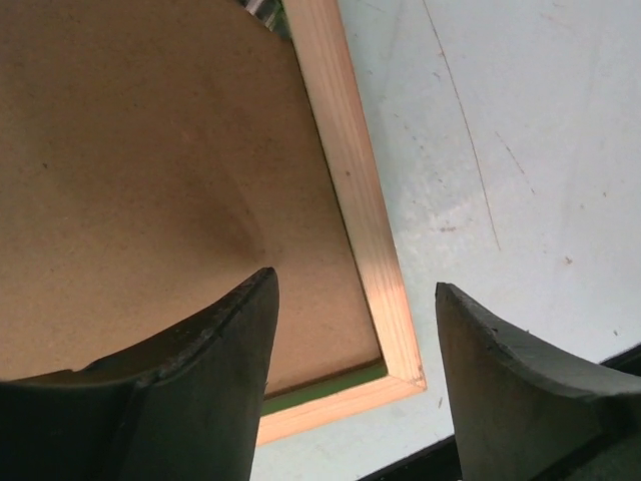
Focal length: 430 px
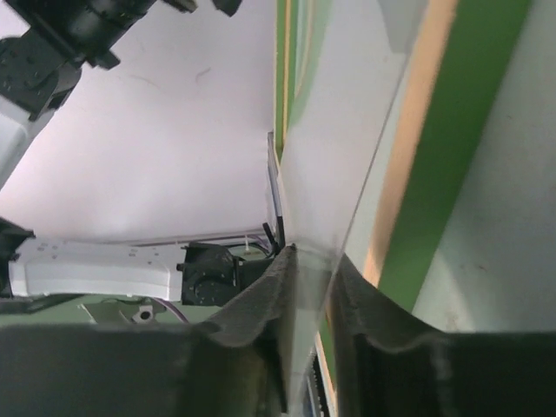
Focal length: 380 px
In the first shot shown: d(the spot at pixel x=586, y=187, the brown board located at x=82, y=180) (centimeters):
19.0
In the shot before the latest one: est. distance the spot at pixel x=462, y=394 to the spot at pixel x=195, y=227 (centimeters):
10.3
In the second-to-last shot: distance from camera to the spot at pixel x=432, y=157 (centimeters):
15.8
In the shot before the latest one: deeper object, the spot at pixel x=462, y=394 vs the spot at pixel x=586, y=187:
spot at pixel x=586, y=187
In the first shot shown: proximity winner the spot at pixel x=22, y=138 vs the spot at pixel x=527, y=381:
spot at pixel x=527, y=381
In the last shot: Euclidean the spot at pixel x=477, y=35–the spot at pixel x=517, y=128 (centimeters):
2.5
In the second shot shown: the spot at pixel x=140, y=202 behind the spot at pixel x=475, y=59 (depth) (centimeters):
74.7
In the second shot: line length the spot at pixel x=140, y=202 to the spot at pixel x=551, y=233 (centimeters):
83.7
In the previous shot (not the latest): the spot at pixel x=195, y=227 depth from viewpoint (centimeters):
15.6
